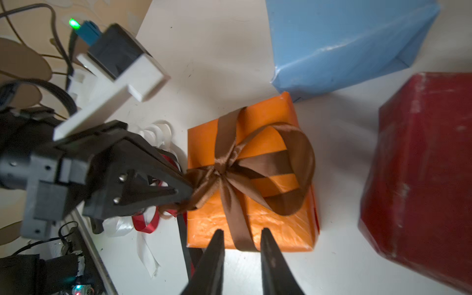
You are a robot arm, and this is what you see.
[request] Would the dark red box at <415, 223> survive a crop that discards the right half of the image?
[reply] no
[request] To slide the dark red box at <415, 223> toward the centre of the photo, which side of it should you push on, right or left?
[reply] right
